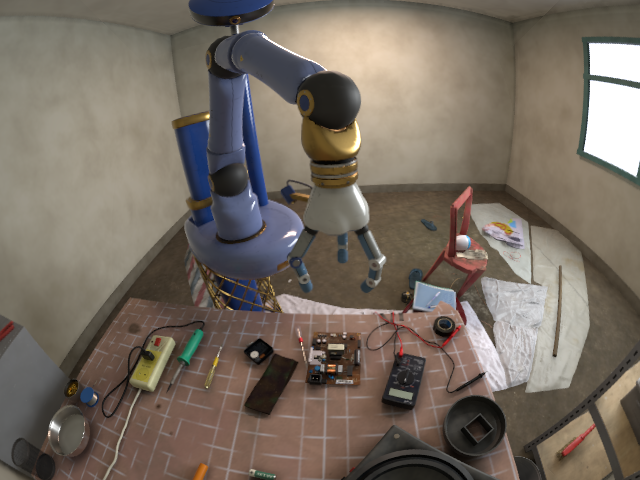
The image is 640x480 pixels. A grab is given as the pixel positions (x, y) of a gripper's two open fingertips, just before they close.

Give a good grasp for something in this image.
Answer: [[178, 354], [201, 356]]

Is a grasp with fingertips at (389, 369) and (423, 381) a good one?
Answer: Yes

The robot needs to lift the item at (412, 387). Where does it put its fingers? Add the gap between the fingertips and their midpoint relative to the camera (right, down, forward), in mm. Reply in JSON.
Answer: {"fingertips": [[385, 374], [424, 384]], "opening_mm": 89, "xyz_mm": [182, 300, 497]}

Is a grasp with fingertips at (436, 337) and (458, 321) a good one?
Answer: Yes

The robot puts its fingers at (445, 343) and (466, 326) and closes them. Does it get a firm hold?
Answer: No

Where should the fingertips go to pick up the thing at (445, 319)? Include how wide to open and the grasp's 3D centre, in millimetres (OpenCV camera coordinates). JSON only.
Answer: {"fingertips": [[433, 320], [453, 342]], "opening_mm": 88, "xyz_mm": [314, 232, 599]}

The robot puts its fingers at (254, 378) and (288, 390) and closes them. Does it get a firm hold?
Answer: Yes

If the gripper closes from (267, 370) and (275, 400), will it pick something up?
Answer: No

